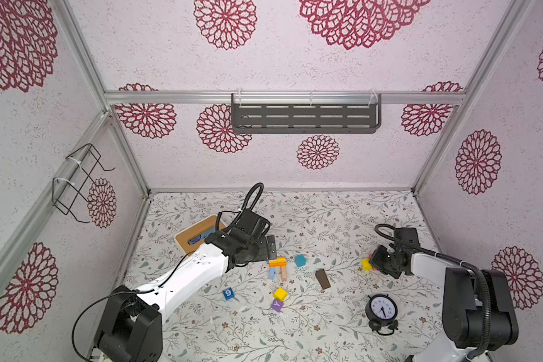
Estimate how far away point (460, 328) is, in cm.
48.2
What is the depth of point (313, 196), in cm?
123.0
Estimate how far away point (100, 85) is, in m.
0.910
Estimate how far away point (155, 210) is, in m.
1.177
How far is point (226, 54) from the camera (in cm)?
85.8
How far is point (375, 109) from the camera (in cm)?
94.8
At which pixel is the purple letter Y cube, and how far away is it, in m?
(276, 305), 0.903 m
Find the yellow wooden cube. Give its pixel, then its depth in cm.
(280, 294), 91.4 cm
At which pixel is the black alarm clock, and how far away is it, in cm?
(381, 310), 87.5 cm
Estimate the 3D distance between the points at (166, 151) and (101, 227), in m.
0.368
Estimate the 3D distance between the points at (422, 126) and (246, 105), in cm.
65.1
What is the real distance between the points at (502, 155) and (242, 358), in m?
0.962
